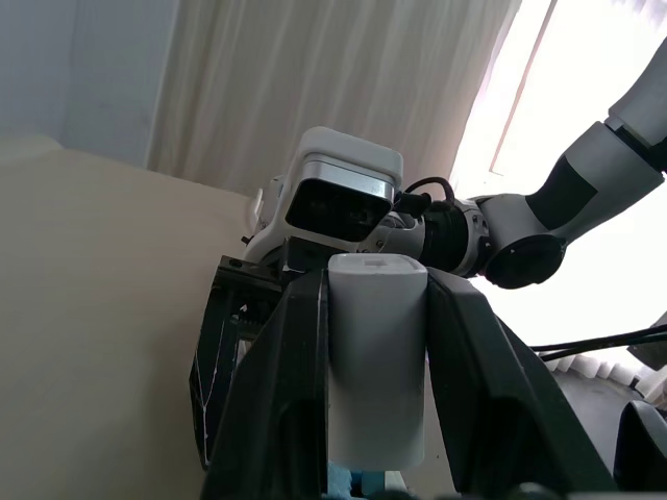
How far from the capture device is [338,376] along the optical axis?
92 millimetres

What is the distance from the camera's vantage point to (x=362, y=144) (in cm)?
17.7

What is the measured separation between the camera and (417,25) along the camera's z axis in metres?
1.20

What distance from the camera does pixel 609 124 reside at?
11.64 inches

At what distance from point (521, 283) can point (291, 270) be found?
236mm

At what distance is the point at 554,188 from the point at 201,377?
29.2 centimetres

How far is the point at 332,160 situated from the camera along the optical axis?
17.0cm

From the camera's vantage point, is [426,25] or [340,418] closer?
[340,418]

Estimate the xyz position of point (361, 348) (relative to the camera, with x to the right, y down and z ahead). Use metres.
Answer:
(0.006, 0.021, 0.090)

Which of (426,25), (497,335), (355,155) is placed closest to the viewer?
(497,335)

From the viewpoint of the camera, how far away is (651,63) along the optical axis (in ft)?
0.93

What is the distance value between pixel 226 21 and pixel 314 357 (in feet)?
4.36

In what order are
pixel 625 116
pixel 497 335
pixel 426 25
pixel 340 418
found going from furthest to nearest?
1. pixel 426 25
2. pixel 625 116
3. pixel 340 418
4. pixel 497 335

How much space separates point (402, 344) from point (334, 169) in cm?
9.5

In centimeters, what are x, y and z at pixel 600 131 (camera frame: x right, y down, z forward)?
(19.3, -8.8, 29.8)

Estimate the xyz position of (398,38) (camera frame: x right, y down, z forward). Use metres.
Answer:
(0.183, -0.625, 1.199)

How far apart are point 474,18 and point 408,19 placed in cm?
20.0

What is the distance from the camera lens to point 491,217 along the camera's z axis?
32.7 centimetres

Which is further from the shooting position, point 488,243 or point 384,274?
point 488,243

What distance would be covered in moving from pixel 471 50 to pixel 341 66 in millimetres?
398

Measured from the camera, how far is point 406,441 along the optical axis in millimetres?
94

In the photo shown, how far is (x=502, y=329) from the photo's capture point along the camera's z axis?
7.1 centimetres

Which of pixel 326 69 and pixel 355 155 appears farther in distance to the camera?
pixel 326 69
